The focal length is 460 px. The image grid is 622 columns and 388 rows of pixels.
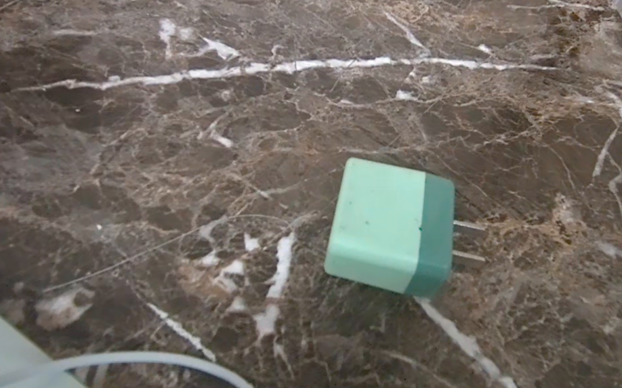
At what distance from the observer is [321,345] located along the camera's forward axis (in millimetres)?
168

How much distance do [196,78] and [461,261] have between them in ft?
0.481

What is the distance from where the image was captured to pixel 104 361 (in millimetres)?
160

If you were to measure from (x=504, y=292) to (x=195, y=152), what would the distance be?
0.467 ft

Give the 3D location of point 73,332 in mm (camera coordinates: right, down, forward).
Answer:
(-76, 41, 164)

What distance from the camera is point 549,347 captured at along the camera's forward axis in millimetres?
173

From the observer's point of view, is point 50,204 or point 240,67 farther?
point 240,67

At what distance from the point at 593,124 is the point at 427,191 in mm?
139

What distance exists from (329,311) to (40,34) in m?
0.182

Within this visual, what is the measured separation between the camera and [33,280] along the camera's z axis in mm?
171

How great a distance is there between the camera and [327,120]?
0.221m

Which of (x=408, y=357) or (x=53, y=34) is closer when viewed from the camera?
(x=408, y=357)

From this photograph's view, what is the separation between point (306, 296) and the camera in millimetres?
176

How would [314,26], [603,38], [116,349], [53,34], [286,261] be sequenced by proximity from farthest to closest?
1. [603,38]
2. [314,26]
3. [53,34]
4. [286,261]
5. [116,349]

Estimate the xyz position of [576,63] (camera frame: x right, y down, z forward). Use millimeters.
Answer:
(170, -77, 265)

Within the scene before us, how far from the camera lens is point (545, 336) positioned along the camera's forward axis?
17.5 cm

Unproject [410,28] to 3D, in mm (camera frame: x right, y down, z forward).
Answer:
(61, -94, 264)

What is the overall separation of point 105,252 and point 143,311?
2.6 centimetres

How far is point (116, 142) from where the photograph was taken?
203mm

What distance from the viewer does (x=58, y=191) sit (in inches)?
7.44

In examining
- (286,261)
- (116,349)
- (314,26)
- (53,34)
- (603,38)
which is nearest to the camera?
(116,349)

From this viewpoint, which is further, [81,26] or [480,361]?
[81,26]

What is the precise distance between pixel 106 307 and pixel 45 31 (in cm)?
13.6
